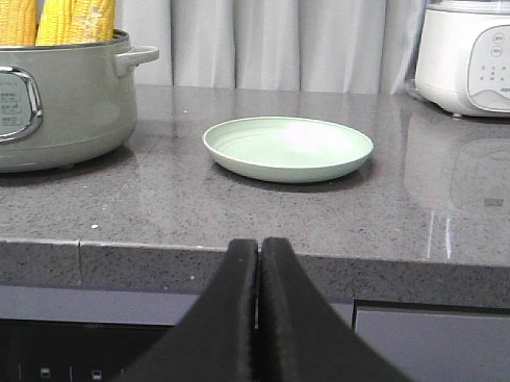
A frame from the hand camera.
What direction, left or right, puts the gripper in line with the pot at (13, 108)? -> left
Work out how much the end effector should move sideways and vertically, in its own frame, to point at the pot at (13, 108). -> 22.7 cm left / 6.7 cm down
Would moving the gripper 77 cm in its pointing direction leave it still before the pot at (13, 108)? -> no
